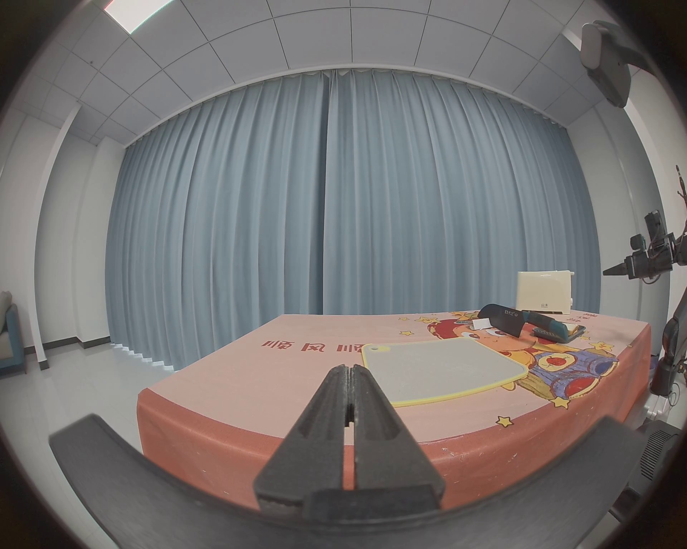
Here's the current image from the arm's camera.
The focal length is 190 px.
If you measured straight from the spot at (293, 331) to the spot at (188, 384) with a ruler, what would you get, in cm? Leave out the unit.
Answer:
30.1
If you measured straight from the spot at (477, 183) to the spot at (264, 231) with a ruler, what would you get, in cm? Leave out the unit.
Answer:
158.5
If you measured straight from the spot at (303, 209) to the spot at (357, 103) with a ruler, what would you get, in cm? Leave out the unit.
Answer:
100.6
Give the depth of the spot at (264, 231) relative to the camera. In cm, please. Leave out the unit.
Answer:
120.0
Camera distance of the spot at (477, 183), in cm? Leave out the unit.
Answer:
110.3
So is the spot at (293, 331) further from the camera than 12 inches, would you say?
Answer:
Yep
